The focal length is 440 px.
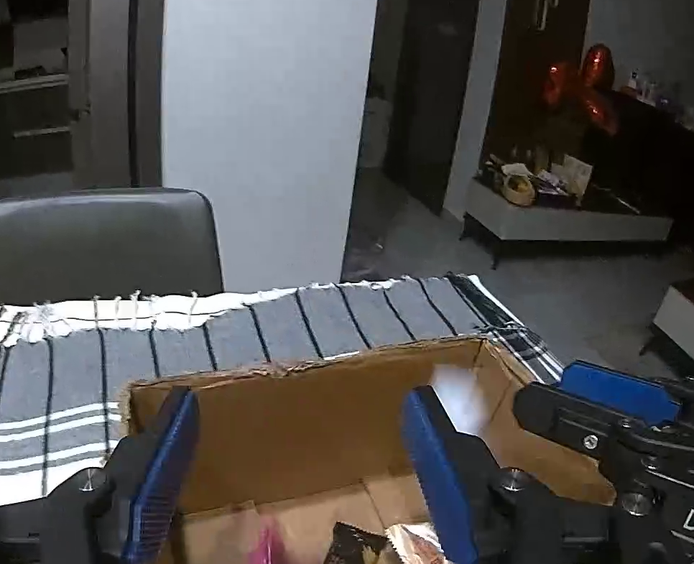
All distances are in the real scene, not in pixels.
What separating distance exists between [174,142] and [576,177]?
2230 mm

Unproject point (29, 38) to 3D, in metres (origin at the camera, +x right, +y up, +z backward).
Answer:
(-2.343, 1.874, -2.313)

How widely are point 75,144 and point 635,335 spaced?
2.658 meters

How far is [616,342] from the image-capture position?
6.223 feet

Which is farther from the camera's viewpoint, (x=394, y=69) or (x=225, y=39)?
(x=394, y=69)

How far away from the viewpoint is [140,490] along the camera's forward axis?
73 millimetres

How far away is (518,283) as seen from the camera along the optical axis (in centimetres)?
224.0

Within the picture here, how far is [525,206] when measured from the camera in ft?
7.090

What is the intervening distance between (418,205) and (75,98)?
230.0 cm

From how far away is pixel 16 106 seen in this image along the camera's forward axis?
2.261 metres

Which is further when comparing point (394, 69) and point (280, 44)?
point (394, 69)

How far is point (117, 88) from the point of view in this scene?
3.531 feet

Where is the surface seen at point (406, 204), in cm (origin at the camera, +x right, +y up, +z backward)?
(40.8, 52.6, -296.8)

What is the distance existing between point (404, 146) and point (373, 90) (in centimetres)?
54.7

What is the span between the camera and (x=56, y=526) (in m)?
0.058

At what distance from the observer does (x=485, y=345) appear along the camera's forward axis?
28.5 cm

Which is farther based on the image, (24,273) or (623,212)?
(623,212)

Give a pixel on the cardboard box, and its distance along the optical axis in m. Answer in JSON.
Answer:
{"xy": [307, 412], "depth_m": 0.258}
